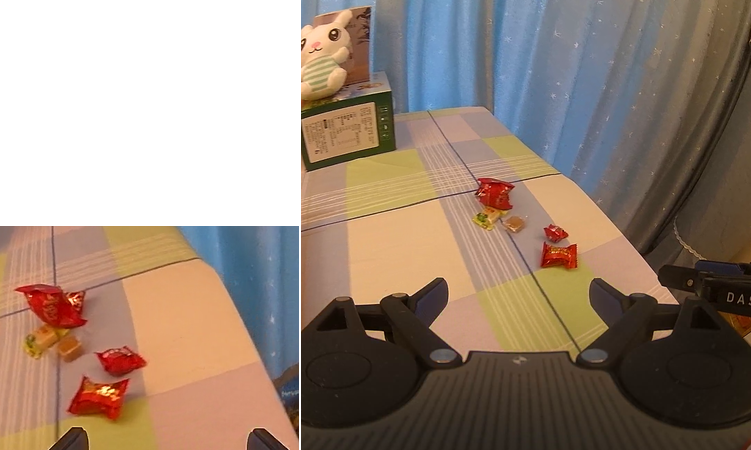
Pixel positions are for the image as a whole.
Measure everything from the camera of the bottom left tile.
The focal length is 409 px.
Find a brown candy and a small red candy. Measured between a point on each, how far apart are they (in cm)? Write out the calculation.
Brown candy: pixel (70, 348), depth ≈ 36.8 cm
Small red candy: pixel (120, 360), depth ≈ 34.0 cm
Difference in the image plane ≈ 5.1 cm
Depth difference = 36.8 - 34.0 = 2.8 cm
Total distance = √(difference in the image plane² + depth difference²) = √(5.1² + 2.8²) = 5.8 cm
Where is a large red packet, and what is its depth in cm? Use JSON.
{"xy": [53, 303], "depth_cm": 37.6}
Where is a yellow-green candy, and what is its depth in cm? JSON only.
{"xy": [42, 340], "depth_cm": 38.6}
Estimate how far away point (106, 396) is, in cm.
30.8
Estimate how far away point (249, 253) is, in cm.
91.4
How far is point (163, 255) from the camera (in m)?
0.477
